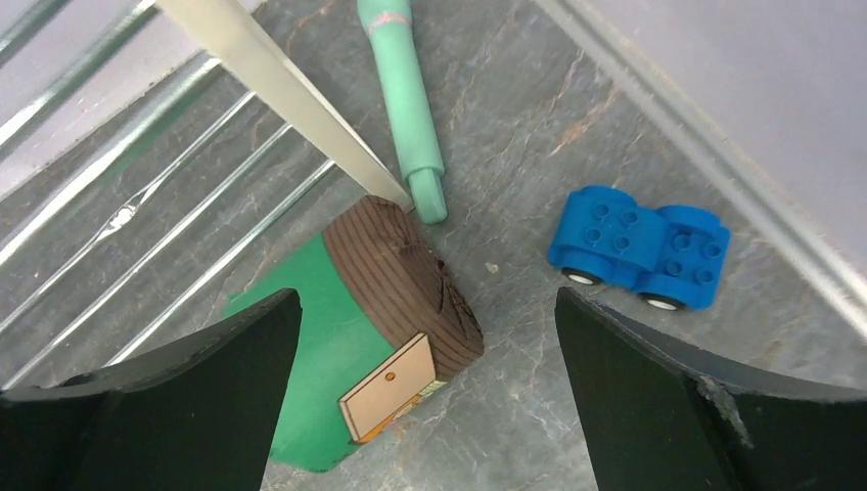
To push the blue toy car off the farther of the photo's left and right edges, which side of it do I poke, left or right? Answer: Right.
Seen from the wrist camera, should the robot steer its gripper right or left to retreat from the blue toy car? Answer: Left.
